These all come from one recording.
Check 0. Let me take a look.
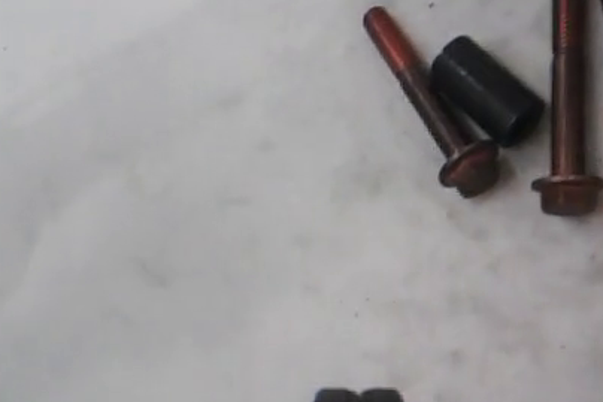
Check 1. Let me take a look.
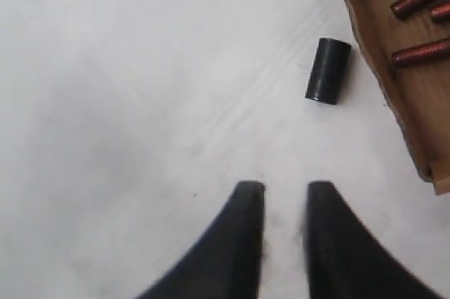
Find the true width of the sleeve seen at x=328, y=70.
Measured across, the sleeve seen at x=328, y=70 comes to 0.019 meters.
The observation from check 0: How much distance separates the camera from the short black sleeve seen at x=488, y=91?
The estimated depth of the short black sleeve seen at x=488, y=91 from the camera is 0.211 meters.
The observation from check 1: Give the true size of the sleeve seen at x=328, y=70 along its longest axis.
Lengthwise, the sleeve seen at x=328, y=70 comes in at around 0.035 meters.
